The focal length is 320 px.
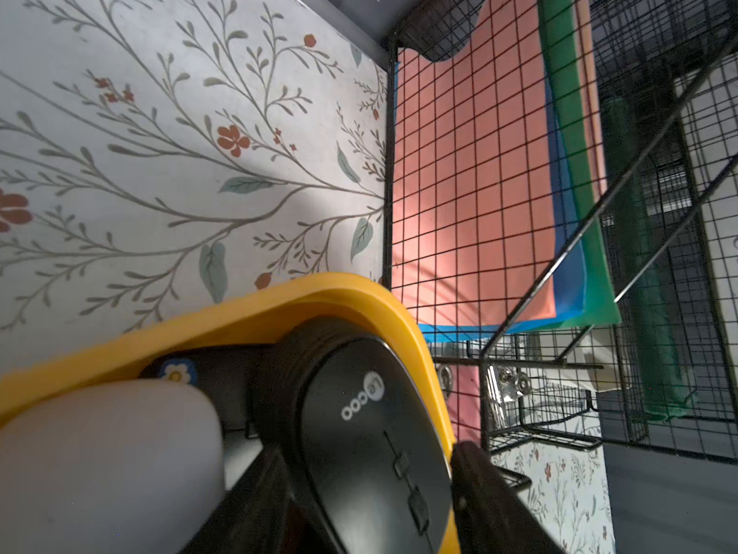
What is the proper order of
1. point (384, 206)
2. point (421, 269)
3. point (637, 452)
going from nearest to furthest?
point (421, 269)
point (384, 206)
point (637, 452)

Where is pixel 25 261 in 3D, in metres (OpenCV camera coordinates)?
(-0.115, -0.005, 0.105)

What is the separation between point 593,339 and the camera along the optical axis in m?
0.305

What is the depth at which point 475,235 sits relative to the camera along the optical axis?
0.171 m

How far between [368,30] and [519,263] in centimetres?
21.3

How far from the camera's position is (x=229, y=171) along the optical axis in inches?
6.13

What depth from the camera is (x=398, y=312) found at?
12.9cm

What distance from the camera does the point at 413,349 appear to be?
0.133 meters

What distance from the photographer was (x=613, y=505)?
49.3 cm

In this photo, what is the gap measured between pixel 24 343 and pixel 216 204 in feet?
0.267

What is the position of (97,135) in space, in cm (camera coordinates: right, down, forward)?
(-10.6, -5.2, 12.2)

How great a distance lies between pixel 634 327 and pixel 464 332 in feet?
0.724

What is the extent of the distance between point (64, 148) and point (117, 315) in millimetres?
60

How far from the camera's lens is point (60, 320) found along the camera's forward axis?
0.108m

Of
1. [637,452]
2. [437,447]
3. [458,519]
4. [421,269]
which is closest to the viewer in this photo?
[458,519]

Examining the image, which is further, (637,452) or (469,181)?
(637,452)

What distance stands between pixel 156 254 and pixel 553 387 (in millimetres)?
413

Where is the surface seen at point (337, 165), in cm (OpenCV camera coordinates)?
(-2.0, -6.7, 20.5)

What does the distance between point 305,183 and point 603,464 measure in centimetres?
56.6

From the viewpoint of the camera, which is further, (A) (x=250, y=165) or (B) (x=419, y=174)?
(B) (x=419, y=174)

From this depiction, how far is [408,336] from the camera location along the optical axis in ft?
0.435

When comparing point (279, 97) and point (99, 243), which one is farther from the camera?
point (279, 97)

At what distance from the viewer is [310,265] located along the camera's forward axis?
0.180 m
